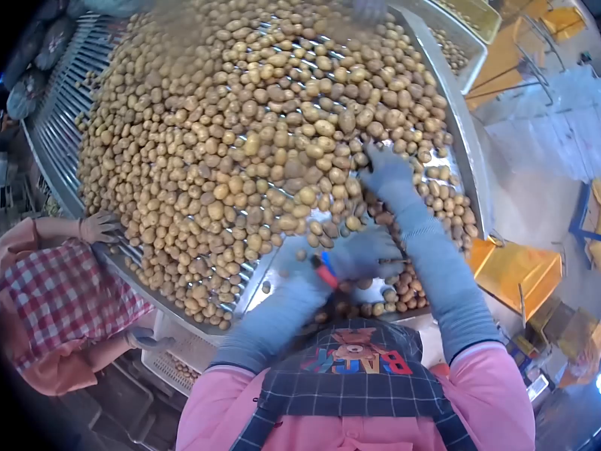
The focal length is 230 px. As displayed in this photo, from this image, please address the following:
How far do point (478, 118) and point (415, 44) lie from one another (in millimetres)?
1327

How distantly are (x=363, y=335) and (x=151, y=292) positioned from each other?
0.576m

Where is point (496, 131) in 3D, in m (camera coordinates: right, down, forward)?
(1.365, -0.661, 1.084)

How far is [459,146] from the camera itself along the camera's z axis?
418 millimetres

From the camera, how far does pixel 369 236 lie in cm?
39.3

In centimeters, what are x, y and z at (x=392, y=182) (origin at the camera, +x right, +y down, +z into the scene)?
(15.5, -7.3, 36.5)

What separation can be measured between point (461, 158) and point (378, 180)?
0.258 metres

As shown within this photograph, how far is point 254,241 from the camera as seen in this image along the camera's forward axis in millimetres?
499

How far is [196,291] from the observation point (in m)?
0.529

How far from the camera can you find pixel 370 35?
1.266ft

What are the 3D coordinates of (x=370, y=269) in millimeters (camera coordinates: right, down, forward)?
(120, 77, 381)

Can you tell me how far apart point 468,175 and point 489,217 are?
0.132 meters

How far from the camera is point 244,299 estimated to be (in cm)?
56.7

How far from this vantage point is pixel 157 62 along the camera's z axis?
0.380 metres

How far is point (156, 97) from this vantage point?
0.417 m

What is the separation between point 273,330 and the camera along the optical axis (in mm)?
351

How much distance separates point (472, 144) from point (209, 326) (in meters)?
0.812

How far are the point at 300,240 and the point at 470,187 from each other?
43.3 centimetres
